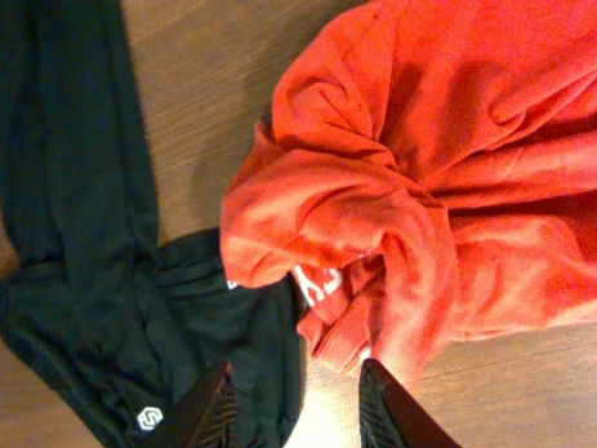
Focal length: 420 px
sideways offset of the black garment @ (x=120, y=315) from fingertips: Left by 16.1 cm
the black garment @ (x=120, y=315) distance from viewpoint: 37.4 cm
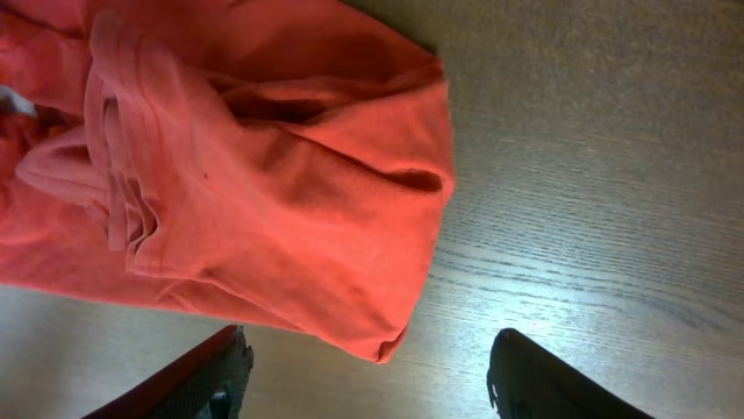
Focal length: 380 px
sideways offset of the red cloth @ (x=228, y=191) from fingertips: Left by 6.9 cm
the red cloth distance from viewpoint: 18.4 cm
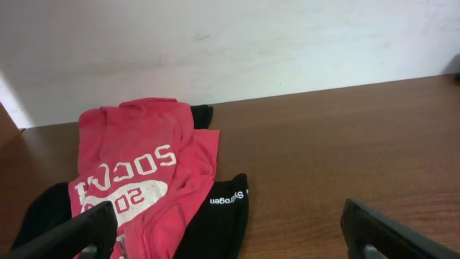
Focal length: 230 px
sideways offset of the T-shirt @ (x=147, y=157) from fingertips: Left by 13.8 cm
the black garment @ (x=211, y=241) distance from viewpoint: 26.0 cm
